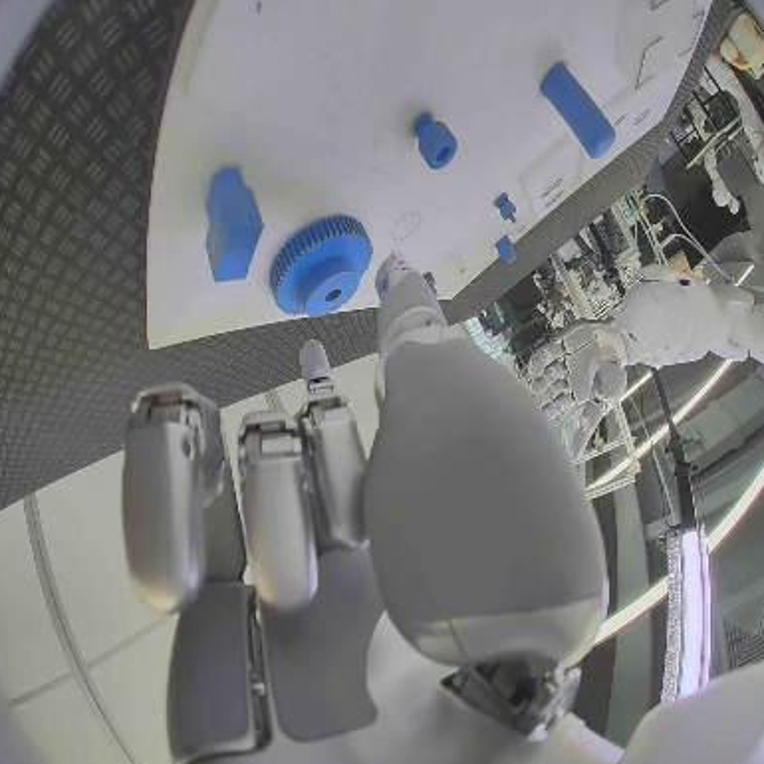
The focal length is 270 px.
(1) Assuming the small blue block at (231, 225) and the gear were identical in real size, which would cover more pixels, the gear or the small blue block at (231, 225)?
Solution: the small blue block
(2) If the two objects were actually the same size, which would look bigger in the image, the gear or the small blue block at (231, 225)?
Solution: the small blue block
